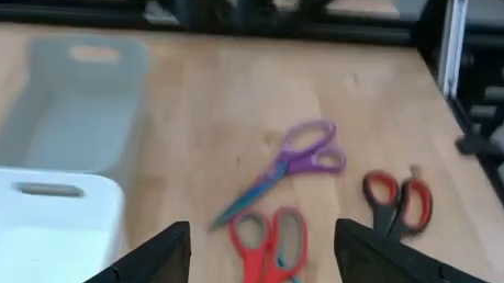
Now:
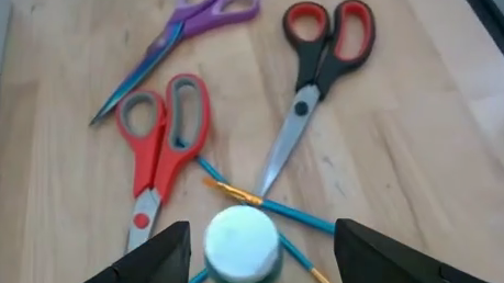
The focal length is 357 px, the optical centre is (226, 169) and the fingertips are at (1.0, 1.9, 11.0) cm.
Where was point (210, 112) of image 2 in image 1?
[306, 242]
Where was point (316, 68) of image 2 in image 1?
[388, 226]
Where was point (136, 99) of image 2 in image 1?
[247, 216]
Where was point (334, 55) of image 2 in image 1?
[401, 219]
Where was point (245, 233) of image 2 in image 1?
out of view
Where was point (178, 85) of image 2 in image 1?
[284, 214]
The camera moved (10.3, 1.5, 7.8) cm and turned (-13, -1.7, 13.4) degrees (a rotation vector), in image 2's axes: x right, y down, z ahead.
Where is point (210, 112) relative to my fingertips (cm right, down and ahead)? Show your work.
In image 1: (306, 242)
Lens distortion: small
With the camera's turn undone = (306, 242) rotated by (13, 1.7, -13.4) degrees = (321, 139)
Parallax in x = 321 - 210 = 111 px
Pixels from centre = 321 - 226 = 95 px
Depth = (focal length * move right - pixels from centre * move ahead) / parallax = (357 * 10.3 - 95 * 7.8) / 111 = (3677.1 - 741) / 111 = 2936.1 / 111 = 26.5 cm
Right of the camera = (x - centre x) * depth / focal length = (210 - 226) * 26.5 / 357 = -1.2 cm
Down from the camera = (y - centre y) * depth / focal length = (112 - 169) * 26.5 / 357 = -4.2 cm
From the fingertips = (right, down, depth) - fingertips = (-1.2, -4.2, 26.5) - (1.0, 1.9, 11.0) = (-2.2, -6.1, 15.5) cm
Between the fingers? no
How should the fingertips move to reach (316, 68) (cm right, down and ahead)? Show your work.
In image 1: (388, 226)
Lens distortion: small
With the camera's turn undone = (388, 226) rotated by (13, 1.7, -13.4) degrees = (401, 104)
Parallax in x = 401 - 316 = 85 px
Pixels from centre = 401 - 226 = 175 px
Depth = (focal length * move right - pixels from centre * move ahead) / parallax = (357 * 10.3 - 175 * 7.8) / 85 = (3677.1 - 1365) / 85 = 2312.1 / 85 = 27.2 cm
Right of the camera = (x - centre x) * depth / focal length = (316 - 226) * 27.2 / 357 = 6.9 cm
Down from the camera = (y - centre y) * depth / focal length = (68 - 169) * 27.2 / 357 = -7.7 cm
From the fingertips = (right, down, depth) - fingertips = (6.9, -7.7, 27.2) - (1.0, 1.9, 11.0) = (5.9, -9.6, 16.2) cm
Between the fingers? no
